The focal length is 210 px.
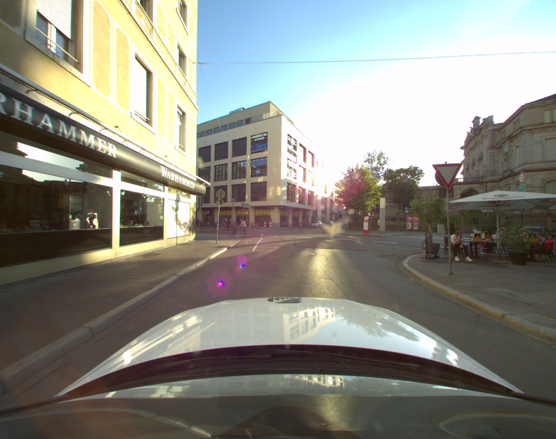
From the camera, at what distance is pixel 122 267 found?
618 cm

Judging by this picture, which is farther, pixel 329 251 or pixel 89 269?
pixel 329 251

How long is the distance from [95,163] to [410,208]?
1316cm

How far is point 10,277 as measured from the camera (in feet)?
13.4

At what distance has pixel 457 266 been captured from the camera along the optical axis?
703 centimetres

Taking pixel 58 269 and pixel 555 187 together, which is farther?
pixel 555 187

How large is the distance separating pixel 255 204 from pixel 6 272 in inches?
1336

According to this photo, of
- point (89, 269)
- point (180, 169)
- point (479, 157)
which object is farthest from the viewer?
point (479, 157)

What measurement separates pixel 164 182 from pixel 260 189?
5526 centimetres

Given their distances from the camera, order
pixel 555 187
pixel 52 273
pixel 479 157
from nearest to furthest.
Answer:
pixel 52 273 → pixel 555 187 → pixel 479 157

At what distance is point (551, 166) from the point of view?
1005 inches

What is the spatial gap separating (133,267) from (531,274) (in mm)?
11337

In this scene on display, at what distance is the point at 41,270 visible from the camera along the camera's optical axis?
4.71 m

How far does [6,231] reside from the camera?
14.4 ft

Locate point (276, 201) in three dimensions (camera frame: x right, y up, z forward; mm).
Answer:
(-950, 2791, 35685)

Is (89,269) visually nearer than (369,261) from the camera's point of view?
Yes

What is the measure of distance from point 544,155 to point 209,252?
40.6 m

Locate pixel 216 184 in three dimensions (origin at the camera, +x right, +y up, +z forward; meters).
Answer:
(-13.51, 6.87, 42.84)

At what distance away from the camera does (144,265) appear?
656cm

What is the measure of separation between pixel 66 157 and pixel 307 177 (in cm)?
4180

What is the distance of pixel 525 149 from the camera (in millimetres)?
26706

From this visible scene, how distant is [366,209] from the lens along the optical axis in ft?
101

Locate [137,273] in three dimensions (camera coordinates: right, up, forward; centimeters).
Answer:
(-390, -148, 561)
